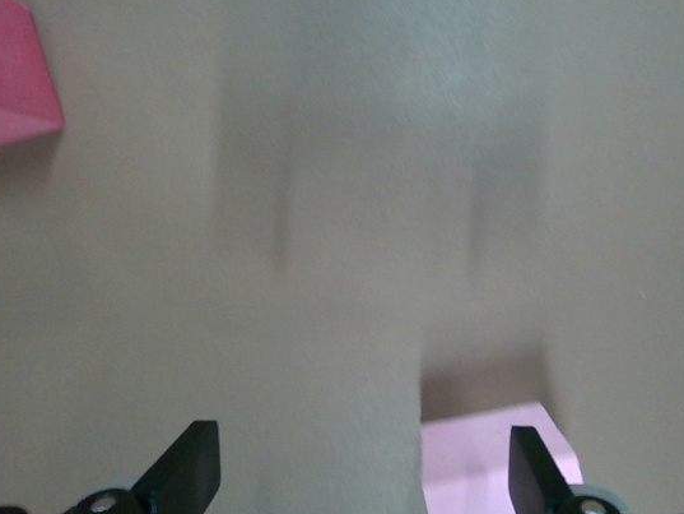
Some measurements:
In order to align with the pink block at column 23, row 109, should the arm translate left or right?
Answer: Left.
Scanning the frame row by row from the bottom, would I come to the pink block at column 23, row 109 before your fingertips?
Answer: No.
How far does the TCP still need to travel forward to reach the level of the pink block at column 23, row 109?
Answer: 6.7 centimeters.
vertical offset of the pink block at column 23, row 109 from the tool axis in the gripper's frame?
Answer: Up by 12.7 centimeters.
